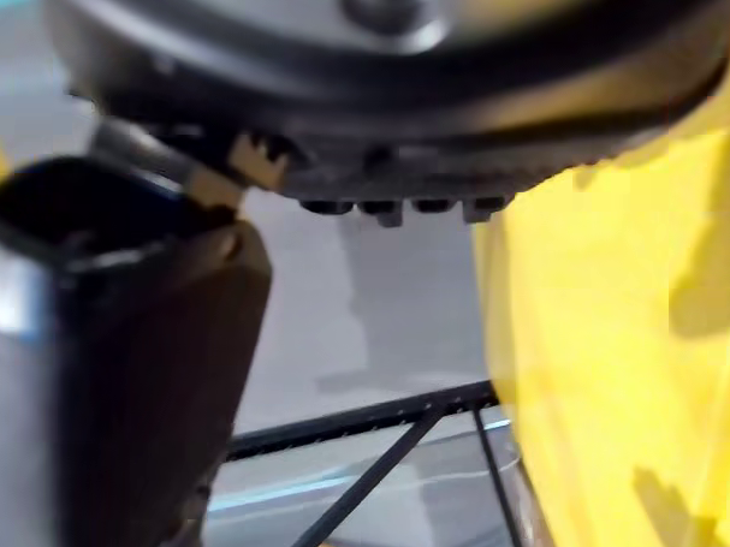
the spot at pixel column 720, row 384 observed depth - 6 inches
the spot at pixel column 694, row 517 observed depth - 7 inches
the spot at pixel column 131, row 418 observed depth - 2 inches
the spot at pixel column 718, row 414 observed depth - 6 inches
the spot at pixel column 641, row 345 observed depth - 7 inches
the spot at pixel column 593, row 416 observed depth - 11 inches
